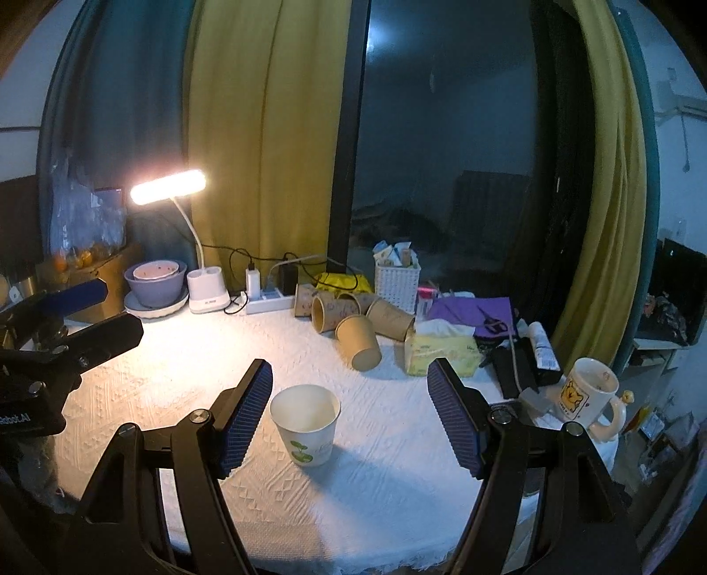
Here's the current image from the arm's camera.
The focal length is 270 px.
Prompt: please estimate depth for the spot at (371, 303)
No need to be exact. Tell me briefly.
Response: Somewhere near 53 centimeters.

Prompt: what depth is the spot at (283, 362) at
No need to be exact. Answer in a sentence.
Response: It's about 44 centimeters away.

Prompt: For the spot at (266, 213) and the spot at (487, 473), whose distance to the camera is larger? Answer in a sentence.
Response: The farther one is the spot at (266, 213).

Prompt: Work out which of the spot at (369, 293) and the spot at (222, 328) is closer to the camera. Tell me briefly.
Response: The spot at (222, 328).

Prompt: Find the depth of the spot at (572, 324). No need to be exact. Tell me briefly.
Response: Close to 78 centimeters.

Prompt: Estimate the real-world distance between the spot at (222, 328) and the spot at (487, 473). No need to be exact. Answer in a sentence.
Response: I'd say 55 centimeters.

